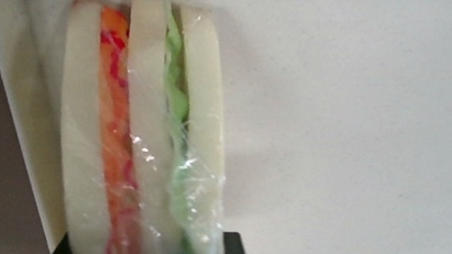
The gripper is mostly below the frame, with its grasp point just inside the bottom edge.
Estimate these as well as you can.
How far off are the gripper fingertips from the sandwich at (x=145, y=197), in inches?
roughly 2 inches
